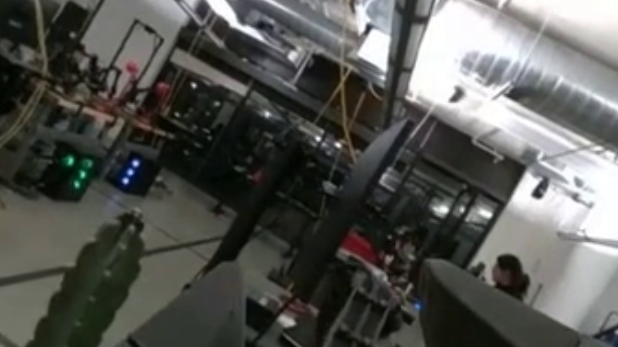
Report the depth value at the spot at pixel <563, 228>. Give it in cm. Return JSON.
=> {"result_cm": 541.7}
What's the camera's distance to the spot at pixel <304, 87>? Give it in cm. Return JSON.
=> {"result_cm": 562.2}
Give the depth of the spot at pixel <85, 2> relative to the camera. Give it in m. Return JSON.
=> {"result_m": 5.212}
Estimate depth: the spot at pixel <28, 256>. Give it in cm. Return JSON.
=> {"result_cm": 355.1}
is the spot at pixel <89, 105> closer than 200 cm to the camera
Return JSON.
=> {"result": false}
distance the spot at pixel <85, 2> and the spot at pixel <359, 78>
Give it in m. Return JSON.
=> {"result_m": 2.572}
